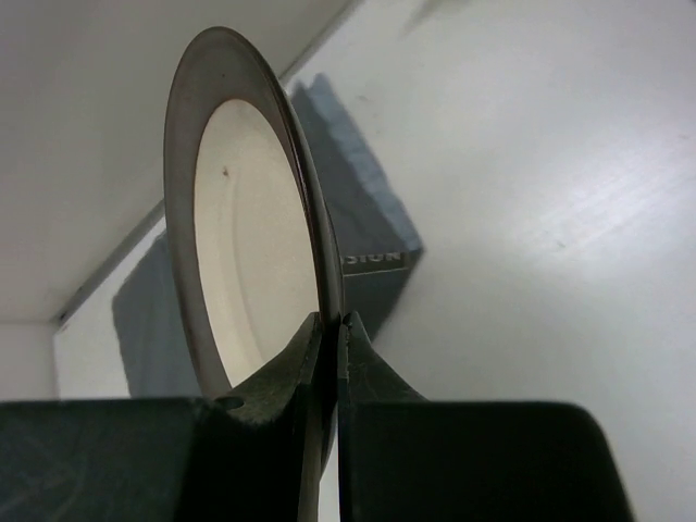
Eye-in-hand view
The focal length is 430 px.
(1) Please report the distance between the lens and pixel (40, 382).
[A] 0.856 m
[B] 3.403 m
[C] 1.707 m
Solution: [A] 0.856 m
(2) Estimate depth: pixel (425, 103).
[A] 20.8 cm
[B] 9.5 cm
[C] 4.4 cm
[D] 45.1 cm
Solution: [D] 45.1 cm
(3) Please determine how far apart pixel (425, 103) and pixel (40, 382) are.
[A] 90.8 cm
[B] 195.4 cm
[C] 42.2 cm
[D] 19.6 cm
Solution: [A] 90.8 cm
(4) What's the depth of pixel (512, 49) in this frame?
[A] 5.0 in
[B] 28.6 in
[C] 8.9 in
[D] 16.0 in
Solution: [D] 16.0 in
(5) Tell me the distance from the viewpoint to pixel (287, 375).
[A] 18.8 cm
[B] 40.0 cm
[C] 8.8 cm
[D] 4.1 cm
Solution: [C] 8.8 cm
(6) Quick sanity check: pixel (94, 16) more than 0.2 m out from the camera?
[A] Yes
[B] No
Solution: [A] Yes
